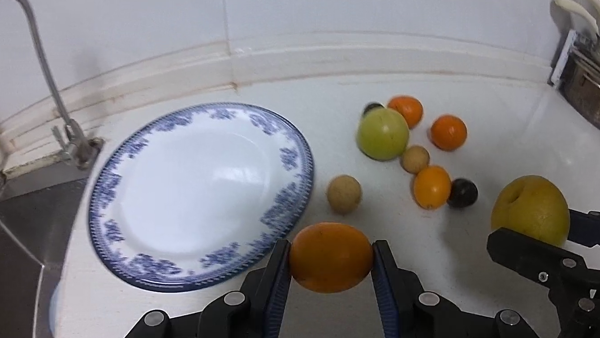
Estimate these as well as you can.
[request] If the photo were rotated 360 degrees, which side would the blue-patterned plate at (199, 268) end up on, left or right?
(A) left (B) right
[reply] (A) left
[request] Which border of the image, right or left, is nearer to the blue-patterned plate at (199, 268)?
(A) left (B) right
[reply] (A) left
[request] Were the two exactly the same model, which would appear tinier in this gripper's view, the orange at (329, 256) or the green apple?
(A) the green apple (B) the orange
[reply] (A) the green apple
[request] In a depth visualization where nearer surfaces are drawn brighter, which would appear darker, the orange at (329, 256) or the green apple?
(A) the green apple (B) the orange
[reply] (A) the green apple
